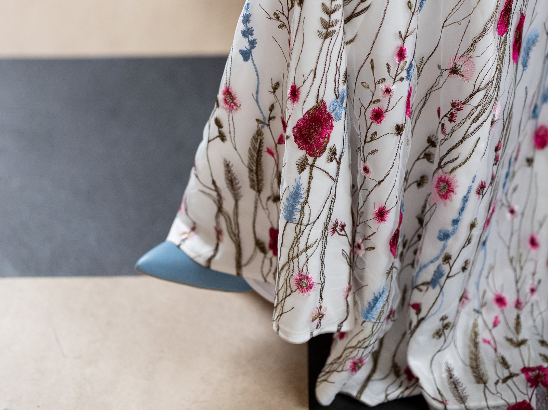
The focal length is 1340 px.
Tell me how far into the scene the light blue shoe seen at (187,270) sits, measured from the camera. about 142.2 cm
